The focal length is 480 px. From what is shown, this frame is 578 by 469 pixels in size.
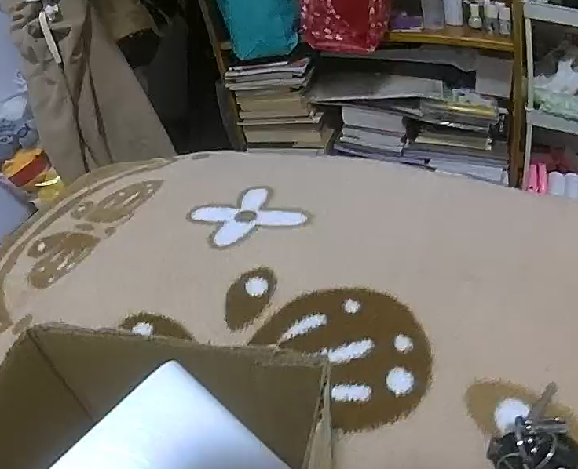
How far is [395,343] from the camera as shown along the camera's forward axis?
11.89 inches

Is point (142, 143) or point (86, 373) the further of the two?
point (142, 143)

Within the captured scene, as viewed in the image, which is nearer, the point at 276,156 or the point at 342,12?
the point at 276,156

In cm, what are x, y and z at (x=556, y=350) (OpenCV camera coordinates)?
(18.4, 6.4, 28.6)

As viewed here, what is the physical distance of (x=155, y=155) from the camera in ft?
3.91

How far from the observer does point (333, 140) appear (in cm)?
118.9

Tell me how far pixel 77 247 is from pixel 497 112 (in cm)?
93.3

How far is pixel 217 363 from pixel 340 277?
0.19 m

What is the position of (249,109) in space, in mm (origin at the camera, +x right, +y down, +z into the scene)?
(-85, -308, 1159)

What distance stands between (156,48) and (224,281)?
993mm

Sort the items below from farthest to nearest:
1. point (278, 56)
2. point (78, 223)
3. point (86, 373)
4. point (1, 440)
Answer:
point (278, 56) > point (78, 223) > point (86, 373) > point (1, 440)

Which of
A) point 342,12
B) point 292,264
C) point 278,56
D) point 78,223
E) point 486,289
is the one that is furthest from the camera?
point 278,56

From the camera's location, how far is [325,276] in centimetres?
35.9

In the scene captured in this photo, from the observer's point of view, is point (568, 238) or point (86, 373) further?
point (568, 238)

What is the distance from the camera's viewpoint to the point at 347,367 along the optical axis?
0.29m

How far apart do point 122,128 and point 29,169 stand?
261 mm

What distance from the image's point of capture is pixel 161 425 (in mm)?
92

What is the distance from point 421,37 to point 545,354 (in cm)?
84.8

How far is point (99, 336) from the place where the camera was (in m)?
0.19

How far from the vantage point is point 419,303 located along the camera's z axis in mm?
330

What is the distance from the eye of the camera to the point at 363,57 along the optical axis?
1089 mm

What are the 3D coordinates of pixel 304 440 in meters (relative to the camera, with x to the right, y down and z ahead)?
(0.009, 0.091, 0.204)

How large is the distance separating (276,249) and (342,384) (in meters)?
0.14
